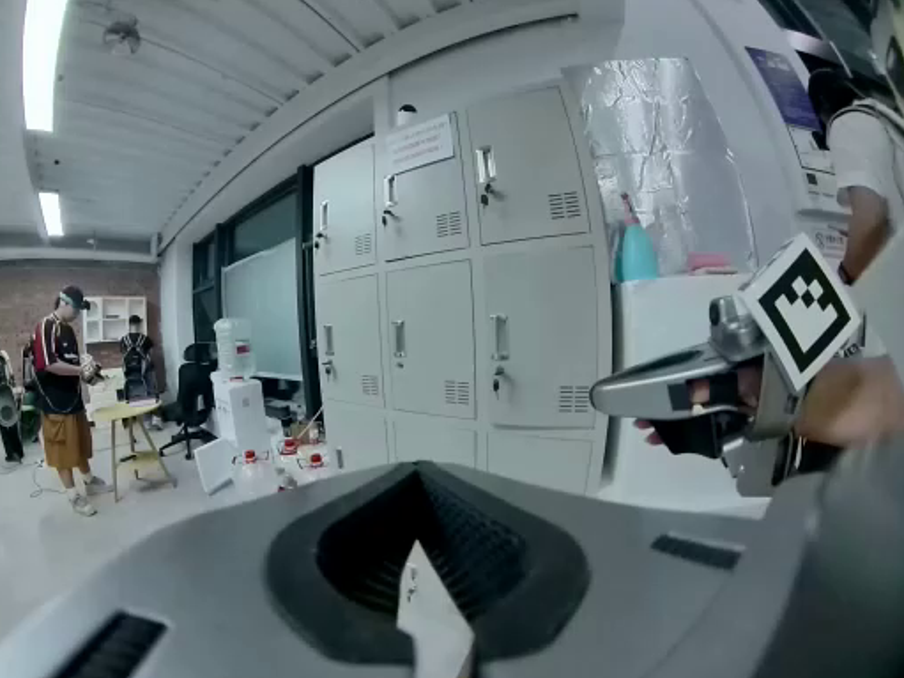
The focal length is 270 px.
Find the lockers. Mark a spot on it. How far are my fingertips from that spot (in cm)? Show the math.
Where the fingertips would meet: at (433, 458), depth ≈ 11.0 cm
Lockers: at (448, 326), depth ≈ 69.8 cm
Ahead = object depth - fingertip depth = 69.8 - 11.0 = 58.8 cm
Right of the fingertips ≈ 8.0 cm
Down from the fingertips ≈ -7.7 cm
Distance = √(ahead² + right² + down²) = √(58.8² + 8.0² + (-7.7)²) = 59.8 cm
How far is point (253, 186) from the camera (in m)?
2.17
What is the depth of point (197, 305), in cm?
313.5
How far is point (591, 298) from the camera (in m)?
0.53
